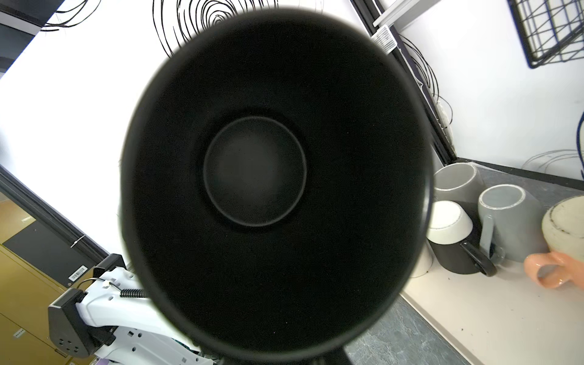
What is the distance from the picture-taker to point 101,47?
52.5 centimetres

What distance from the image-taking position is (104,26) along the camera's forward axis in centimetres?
51.6

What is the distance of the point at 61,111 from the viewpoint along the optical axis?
55.2 centimetres

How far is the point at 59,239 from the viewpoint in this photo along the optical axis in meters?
0.624

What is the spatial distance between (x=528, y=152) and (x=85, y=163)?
110.6 cm

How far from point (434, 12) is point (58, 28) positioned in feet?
2.925

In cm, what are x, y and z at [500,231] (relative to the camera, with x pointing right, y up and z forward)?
(33.8, -7.4, 32.0)

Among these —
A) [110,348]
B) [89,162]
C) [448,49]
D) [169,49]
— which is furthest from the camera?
[89,162]

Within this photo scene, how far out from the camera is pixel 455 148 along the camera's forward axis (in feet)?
2.013

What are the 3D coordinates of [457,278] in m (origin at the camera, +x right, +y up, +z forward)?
(0.315, -0.167, 0.374)

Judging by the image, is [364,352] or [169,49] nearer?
[364,352]

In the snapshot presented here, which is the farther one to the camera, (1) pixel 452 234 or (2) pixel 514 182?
(2) pixel 514 182

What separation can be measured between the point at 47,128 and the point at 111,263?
0.508 m

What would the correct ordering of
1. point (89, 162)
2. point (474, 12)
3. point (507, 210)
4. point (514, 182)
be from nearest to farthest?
point (507, 210), point (474, 12), point (514, 182), point (89, 162)

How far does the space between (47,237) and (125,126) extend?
0.419m

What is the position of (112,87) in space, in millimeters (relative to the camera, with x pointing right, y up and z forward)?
(-463, 235, 547)

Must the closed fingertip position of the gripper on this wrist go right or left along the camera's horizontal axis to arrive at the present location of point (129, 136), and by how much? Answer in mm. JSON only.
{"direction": "left", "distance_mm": 31}

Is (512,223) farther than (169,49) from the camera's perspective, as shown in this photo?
No

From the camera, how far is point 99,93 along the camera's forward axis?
0.548 m

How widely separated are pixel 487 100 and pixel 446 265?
0.353 metres

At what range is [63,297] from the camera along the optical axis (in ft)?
0.924

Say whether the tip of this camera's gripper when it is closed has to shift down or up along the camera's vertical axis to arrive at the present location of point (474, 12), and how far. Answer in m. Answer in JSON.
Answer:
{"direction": "up", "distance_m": 0.340}

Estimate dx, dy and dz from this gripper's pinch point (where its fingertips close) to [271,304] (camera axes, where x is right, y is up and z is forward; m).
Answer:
(-0.004, 0.013, -0.027)

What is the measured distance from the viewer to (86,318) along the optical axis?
0.293m

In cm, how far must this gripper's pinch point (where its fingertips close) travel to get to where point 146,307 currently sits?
29.3

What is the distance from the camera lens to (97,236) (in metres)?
0.640

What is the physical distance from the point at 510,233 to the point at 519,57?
11.32 inches
